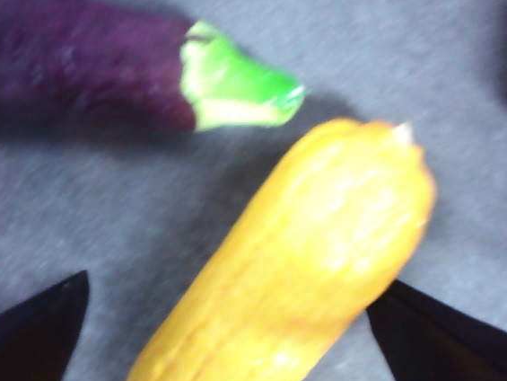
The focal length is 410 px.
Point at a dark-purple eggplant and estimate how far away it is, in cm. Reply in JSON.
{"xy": [49, 65], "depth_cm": 10.6}
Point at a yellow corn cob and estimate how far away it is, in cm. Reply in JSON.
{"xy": [291, 289], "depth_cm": 10.0}
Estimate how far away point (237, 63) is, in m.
0.105
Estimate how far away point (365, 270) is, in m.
0.098
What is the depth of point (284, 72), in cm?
13.2
